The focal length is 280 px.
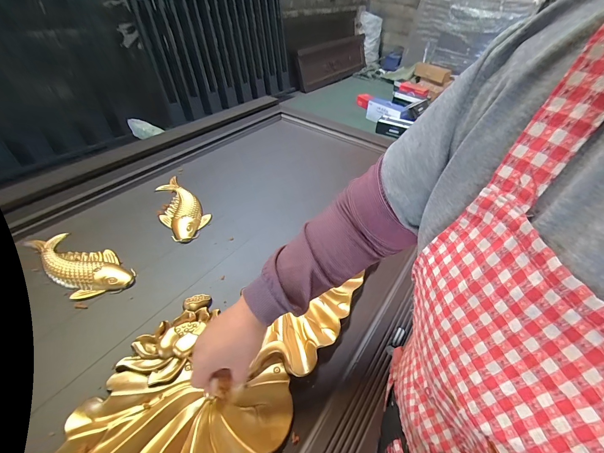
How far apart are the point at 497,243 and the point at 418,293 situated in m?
0.091

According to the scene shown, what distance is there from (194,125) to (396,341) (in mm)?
964

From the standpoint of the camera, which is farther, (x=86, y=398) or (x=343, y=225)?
(x=86, y=398)

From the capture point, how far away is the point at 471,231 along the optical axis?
19.5 centimetres

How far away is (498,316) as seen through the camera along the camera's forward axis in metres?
0.172

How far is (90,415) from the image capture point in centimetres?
39.5

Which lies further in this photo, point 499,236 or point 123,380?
point 123,380

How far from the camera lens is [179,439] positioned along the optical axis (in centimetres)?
38.4

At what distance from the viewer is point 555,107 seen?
6.21 inches

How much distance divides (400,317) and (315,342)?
0.164m

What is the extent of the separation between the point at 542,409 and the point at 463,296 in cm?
6.6

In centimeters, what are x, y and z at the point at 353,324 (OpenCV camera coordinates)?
(9.7, 18.2, 52.7)

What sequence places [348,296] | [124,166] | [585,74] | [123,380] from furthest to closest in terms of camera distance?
[124,166] > [348,296] > [123,380] > [585,74]

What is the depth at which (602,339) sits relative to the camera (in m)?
0.135

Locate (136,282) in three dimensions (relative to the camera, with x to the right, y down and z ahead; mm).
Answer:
(-334, 113, 575)

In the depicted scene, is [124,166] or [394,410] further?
[124,166]

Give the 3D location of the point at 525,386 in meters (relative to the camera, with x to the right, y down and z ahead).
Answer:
(0.123, 0.088, 0.157)

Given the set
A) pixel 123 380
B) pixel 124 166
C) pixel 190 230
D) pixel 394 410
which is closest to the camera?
pixel 394 410

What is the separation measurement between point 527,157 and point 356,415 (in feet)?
1.292

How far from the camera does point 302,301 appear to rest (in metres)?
0.369

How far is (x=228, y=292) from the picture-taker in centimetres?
56.4

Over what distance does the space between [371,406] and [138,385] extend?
34.6 centimetres

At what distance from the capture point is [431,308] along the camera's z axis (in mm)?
214
